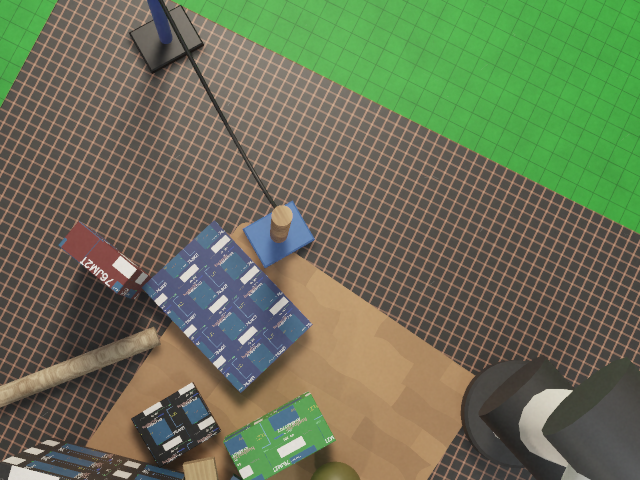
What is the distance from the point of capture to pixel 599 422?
0.969 metres

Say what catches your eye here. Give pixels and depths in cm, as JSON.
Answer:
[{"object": "book", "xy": [227, 306], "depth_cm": 143.9}]

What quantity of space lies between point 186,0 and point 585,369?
1091 mm

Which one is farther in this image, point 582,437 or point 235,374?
point 235,374

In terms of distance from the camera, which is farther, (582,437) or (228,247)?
(228,247)

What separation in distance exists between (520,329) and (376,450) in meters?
0.245

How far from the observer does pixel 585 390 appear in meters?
1.036

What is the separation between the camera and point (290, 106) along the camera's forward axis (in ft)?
4.919

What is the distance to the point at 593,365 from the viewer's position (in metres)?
1.490

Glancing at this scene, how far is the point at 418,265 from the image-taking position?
4.887 feet

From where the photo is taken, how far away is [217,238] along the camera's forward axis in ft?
4.744

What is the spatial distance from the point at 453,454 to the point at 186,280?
410 mm

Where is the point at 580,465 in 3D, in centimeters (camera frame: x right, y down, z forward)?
(22.8, 19.7, 99.5)

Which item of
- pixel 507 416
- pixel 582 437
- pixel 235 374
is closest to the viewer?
pixel 582 437

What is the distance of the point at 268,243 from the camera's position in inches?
57.67

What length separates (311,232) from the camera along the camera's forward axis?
148.6cm

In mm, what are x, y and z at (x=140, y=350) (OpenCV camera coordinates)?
(-227, 140, 1439)

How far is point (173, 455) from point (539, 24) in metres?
1.191
